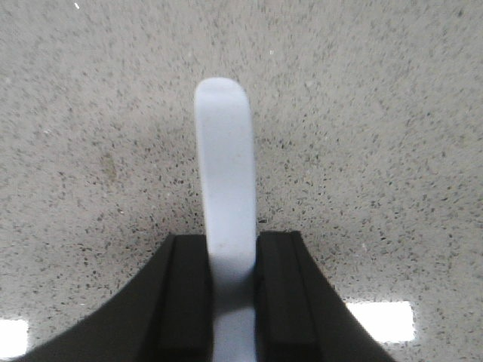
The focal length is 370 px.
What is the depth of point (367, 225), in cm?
25.5
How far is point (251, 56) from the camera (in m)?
0.285
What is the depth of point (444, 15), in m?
0.280
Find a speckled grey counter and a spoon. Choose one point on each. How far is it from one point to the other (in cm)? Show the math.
Speckled grey counter: at (392, 150), depth ~ 26.3 cm
Spoon: at (224, 165), depth ~ 9.2 cm
Offset in the image plane ~ 11.5 cm
Depth offset = 26.3 - 9.2 = 17.1 cm
Straight-line distance = sqrt(offset in the image plane**2 + depth offset**2) = sqrt(11.5**2 + 17.1**2) = 20.6 cm
